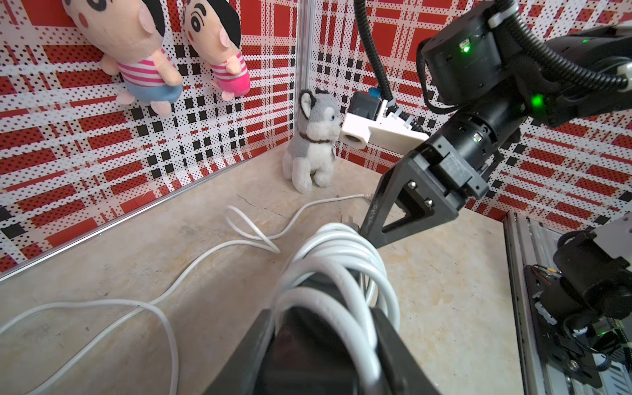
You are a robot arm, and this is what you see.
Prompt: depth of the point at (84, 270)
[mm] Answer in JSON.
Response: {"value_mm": 364}

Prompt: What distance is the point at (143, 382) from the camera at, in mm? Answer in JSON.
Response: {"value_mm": 267}

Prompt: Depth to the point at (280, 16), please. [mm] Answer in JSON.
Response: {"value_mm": 635}

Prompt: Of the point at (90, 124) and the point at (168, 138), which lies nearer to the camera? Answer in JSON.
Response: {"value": "point at (90, 124)"}

